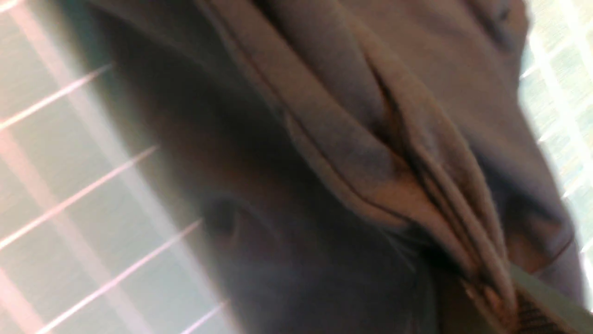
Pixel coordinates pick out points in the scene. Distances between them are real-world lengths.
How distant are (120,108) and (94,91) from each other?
15 millimetres

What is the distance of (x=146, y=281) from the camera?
242 mm

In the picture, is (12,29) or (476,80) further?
(476,80)

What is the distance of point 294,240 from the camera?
0.834 ft

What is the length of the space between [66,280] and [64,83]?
0.11 meters

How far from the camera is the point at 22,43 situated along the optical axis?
0.22 meters

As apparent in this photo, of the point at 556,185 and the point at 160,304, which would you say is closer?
the point at 160,304

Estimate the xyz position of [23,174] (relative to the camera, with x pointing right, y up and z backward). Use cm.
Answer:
(-14.9, 0.0, -22.3)

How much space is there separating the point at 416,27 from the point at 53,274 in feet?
0.86

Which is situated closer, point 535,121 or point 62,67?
point 62,67

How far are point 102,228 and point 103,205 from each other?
13mm

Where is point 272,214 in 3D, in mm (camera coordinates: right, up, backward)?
(-19, -23, -250)

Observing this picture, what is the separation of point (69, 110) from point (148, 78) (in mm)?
44

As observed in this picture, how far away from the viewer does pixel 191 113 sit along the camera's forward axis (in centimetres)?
23.9

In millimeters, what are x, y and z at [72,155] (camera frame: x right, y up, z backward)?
(-126, 10, -229)

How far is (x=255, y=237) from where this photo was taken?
0.825 ft

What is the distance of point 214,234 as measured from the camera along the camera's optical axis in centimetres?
25.0

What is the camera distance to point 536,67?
0.32m

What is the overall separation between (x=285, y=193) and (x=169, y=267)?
0.261 ft

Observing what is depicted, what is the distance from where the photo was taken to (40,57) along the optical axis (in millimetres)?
223

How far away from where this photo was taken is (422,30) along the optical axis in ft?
0.92
